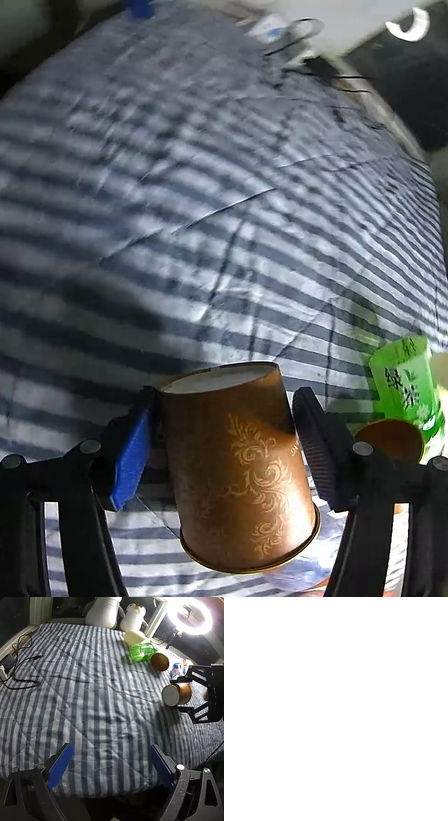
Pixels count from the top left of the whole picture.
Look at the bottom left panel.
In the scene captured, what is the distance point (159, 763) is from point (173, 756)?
0.18m

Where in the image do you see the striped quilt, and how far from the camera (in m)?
(80,693), 0.220 m

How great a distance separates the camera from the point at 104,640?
1.230ft

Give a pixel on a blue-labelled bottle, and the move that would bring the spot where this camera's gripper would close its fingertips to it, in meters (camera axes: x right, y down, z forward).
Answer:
[177, 670], offset (0.252, -0.194, 0.208)

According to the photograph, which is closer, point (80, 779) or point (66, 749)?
point (66, 749)

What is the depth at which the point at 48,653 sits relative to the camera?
259mm

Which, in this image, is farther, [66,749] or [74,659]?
[74,659]

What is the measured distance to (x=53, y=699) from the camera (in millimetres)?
197

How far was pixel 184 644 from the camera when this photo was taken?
62.7cm

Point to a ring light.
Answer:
(194, 615)

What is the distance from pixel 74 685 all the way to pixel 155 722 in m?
0.21

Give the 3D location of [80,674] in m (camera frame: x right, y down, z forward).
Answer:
(-0.078, -0.085, 0.245)

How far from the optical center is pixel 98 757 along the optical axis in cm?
17.1

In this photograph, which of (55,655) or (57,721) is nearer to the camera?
(57,721)

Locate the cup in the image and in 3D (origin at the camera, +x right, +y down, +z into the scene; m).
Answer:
(177,696), at (0.156, -0.031, 0.221)

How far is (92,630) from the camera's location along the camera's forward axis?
401 millimetres

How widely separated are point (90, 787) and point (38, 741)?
0.12m

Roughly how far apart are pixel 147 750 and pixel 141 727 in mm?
51

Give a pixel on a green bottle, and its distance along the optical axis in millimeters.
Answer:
[142, 651], 308 millimeters

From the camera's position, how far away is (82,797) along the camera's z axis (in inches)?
5.15

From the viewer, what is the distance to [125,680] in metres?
0.28

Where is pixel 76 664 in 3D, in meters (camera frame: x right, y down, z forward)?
(-0.095, -0.120, 0.259)

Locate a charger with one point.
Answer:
(4, 672)
